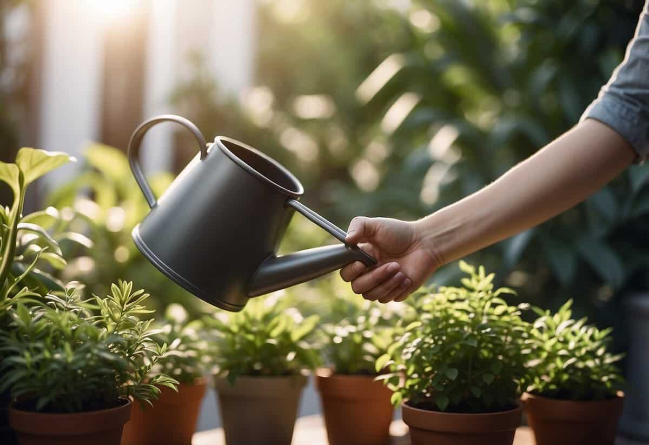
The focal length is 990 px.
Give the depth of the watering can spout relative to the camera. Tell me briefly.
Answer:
Roughly 109.0 cm.
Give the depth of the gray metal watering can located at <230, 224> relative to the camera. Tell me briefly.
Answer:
Roughly 105.3 cm.
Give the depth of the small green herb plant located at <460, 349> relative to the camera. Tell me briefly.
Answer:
Roughly 111.7 cm.
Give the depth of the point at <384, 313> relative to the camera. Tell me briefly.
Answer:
Roughly 131.4 cm.
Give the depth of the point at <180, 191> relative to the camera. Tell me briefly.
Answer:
Roughly 108.0 cm.
